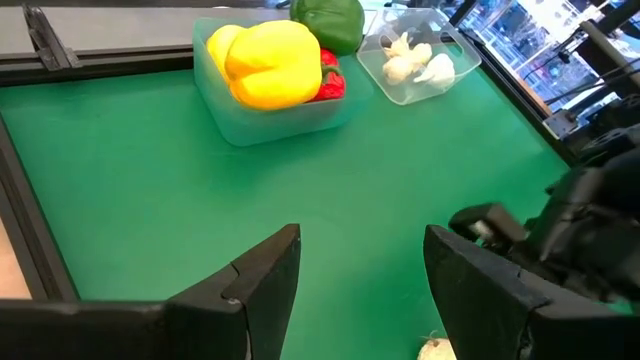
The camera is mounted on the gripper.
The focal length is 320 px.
gripper move toward the small green pepper at x=332, y=18	Left: 0.0 inches / up: 4.1 inches / forward: 11.7 inches
L/R of the teal bin at x=250, y=126 w.r.t. gripper	Left
the teal bin at x=250, y=126 distance from lens	12.7 inches
